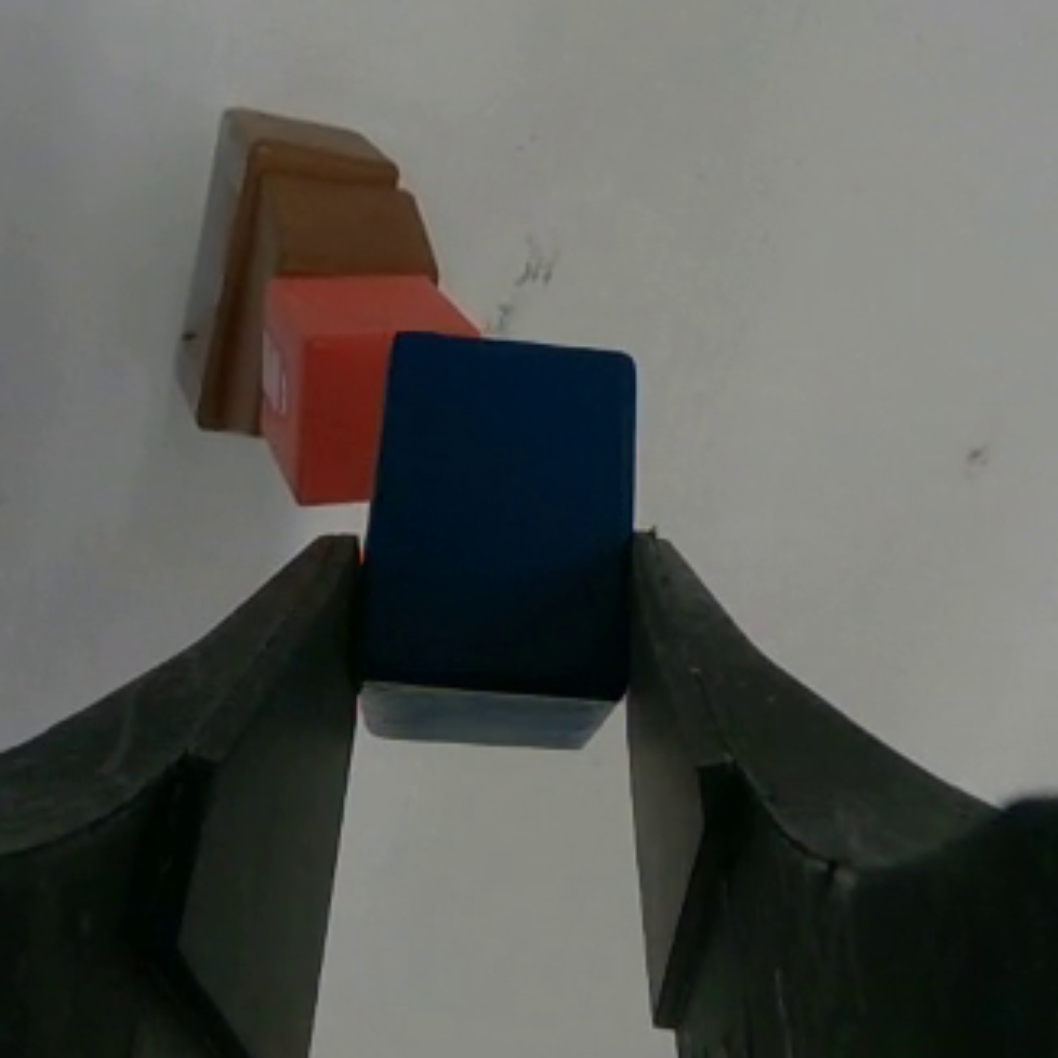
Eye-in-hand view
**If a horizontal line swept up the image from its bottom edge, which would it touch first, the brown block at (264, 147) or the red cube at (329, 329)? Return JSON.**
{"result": "the red cube"}

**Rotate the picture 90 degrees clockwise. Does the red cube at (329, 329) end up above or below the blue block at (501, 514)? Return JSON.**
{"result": "above"}

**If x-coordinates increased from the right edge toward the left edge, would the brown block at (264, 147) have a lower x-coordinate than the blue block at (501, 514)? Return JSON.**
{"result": "no"}

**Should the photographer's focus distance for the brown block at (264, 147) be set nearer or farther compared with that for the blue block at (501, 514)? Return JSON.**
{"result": "farther"}

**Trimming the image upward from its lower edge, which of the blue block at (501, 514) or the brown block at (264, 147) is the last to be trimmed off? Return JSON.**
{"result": "the brown block"}

